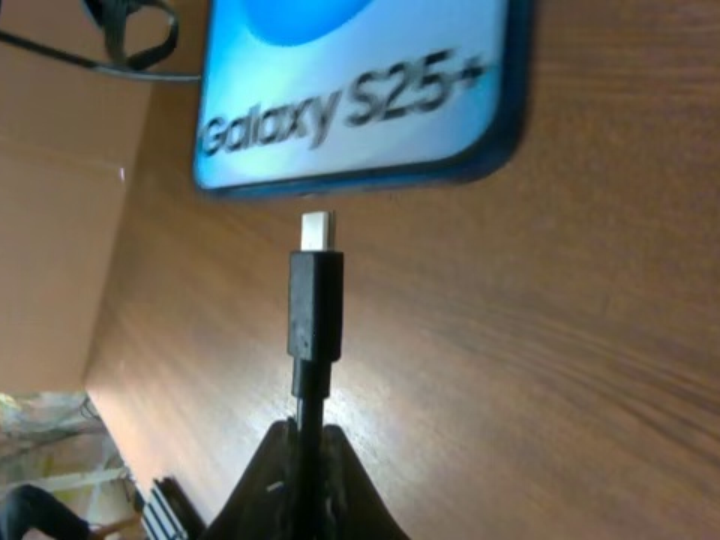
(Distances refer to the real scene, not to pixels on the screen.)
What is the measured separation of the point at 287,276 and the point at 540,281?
0.24 metres

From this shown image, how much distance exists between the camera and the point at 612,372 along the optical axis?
27.5cm

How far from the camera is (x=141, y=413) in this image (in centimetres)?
63.6

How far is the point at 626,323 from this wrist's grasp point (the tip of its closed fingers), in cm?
23.6

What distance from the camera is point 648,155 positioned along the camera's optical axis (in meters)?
0.28

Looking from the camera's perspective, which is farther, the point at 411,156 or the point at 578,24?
the point at 578,24

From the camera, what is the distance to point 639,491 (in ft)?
0.86

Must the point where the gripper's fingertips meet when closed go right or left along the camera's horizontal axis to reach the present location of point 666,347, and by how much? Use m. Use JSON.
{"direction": "right", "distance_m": 0.164}

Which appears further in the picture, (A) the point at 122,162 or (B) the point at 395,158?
(A) the point at 122,162

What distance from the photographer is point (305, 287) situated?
0.09 metres

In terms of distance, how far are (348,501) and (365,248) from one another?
345 millimetres

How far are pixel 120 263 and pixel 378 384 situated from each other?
0.55 meters

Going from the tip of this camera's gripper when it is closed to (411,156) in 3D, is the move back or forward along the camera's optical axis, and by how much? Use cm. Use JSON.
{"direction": "back", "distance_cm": 2.4}

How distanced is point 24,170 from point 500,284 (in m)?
0.68

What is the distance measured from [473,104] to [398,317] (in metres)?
0.31

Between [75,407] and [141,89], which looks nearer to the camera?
[141,89]

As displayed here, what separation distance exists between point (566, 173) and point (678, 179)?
2.25 inches

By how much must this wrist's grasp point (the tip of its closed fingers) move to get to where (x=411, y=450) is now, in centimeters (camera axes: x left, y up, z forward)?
(-4.5, -9.5, 25.8)

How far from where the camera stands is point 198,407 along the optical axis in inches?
21.37

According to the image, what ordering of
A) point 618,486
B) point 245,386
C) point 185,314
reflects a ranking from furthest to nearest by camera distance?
1. point 185,314
2. point 245,386
3. point 618,486

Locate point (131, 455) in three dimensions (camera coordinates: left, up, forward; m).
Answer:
(0.317, -0.257, 0.645)

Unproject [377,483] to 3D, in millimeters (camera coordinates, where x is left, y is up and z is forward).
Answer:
(-12, -161, 368)

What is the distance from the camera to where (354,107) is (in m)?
0.08

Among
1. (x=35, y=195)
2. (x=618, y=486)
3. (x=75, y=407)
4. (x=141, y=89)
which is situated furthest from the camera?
(x=75, y=407)

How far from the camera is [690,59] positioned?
271 mm

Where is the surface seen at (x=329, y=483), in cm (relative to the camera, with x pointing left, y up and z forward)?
(0.4, -3.0, 6.9)

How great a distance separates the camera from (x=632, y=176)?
0.924ft
